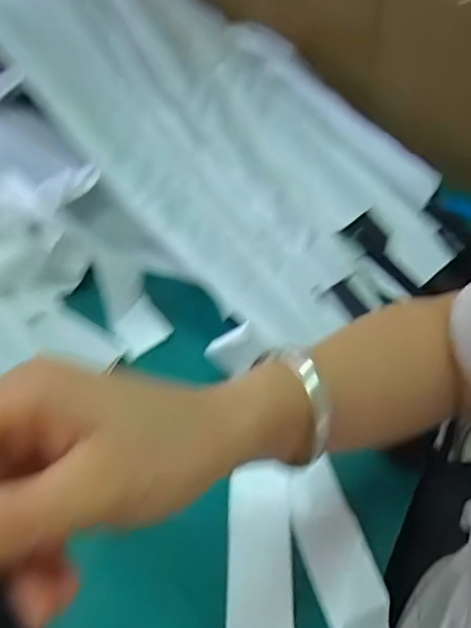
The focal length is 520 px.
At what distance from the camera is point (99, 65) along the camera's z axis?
1.737 feet

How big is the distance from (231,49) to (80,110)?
0.169m

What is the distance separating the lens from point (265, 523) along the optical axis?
38.9cm

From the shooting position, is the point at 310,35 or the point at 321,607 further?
the point at 310,35

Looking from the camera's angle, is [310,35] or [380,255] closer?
[380,255]

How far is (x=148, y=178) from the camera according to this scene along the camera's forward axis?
1.701 feet

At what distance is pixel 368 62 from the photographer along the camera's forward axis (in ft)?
1.907

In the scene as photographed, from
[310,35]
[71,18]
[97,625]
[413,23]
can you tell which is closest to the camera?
[97,625]

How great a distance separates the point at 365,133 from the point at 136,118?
0.749 feet

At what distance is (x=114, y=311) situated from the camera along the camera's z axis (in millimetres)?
518

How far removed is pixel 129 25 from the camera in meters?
0.538

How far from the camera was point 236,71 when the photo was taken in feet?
1.754

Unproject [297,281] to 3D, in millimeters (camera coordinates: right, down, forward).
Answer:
(60, -31, 497)

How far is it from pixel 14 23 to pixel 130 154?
17.4 centimetres

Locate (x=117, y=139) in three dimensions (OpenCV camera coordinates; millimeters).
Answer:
(-118, -175, 523)

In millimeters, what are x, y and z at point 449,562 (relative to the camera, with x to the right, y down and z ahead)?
(169, 196, 406)

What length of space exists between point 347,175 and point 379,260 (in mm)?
90

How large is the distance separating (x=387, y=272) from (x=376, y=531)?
0.233m

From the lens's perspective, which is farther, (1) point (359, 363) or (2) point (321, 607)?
(2) point (321, 607)

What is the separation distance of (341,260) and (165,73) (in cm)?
26.5

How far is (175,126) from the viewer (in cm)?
53.0

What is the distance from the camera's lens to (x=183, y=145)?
20.71 inches

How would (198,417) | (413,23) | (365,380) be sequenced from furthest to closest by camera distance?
1. (413,23)
2. (365,380)
3. (198,417)
